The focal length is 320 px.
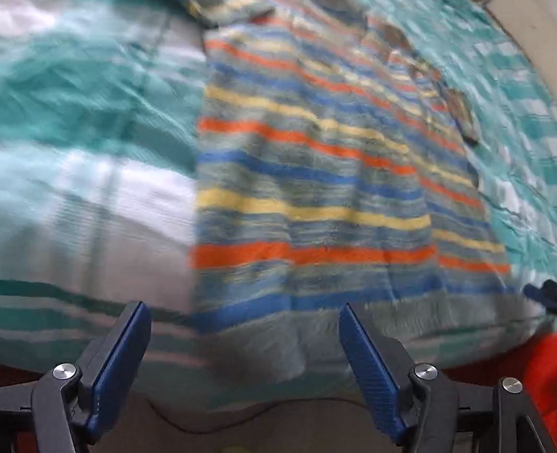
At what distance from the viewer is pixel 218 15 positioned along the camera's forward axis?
259mm

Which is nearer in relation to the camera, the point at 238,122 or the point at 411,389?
the point at 411,389

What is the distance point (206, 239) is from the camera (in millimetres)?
163

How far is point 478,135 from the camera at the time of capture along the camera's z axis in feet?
1.809

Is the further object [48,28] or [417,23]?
[417,23]

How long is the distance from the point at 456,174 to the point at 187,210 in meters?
0.330

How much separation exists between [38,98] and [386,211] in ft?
0.850

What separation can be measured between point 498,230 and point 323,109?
0.328 meters

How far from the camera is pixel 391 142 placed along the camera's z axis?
0.290 m

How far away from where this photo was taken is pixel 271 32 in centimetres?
28.7

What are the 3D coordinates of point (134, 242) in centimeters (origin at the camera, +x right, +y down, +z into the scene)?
(-6.8, 0.8, 14.3)

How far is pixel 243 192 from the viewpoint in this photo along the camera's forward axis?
185 millimetres

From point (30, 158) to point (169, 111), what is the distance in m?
0.092

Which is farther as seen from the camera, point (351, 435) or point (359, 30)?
point (351, 435)

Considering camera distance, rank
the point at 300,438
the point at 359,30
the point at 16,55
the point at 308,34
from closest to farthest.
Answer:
the point at 16,55 < the point at 308,34 < the point at 359,30 < the point at 300,438

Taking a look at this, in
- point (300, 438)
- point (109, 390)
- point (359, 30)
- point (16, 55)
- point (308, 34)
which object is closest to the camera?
point (109, 390)

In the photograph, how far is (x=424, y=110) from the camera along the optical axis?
39.0 centimetres

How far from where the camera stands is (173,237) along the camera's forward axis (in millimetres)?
155

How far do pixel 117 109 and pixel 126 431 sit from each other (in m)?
0.593

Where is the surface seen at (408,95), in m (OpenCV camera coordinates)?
(0.178, -0.172, 0.386)

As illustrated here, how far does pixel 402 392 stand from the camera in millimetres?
70

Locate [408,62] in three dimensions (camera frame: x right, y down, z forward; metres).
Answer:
(0.232, -0.278, 0.477)

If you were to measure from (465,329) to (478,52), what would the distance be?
122.1 centimetres
